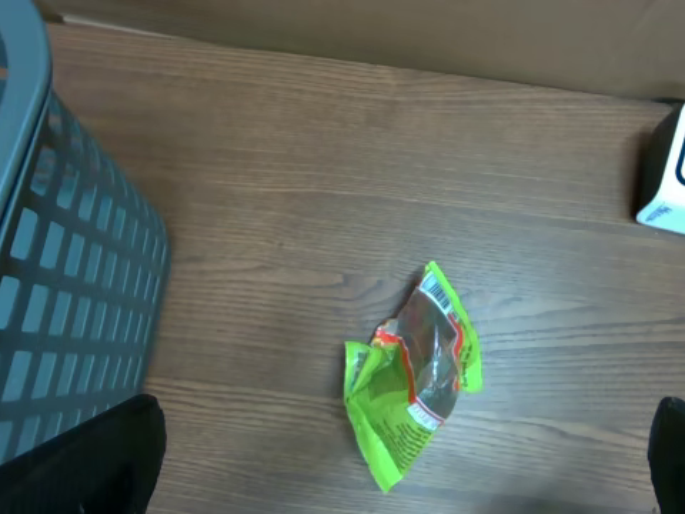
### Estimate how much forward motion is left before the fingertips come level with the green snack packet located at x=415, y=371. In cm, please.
24.8

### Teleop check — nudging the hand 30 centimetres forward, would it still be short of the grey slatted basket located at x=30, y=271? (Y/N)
N.

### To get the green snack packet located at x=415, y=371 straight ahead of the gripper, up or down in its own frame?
down

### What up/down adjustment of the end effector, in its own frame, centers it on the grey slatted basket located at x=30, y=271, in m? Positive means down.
0.047

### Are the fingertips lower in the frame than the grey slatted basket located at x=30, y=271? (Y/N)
Y.

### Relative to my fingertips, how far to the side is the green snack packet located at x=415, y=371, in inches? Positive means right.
0.5

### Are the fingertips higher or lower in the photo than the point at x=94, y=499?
Higher.

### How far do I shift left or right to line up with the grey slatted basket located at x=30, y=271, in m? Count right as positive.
-0.207

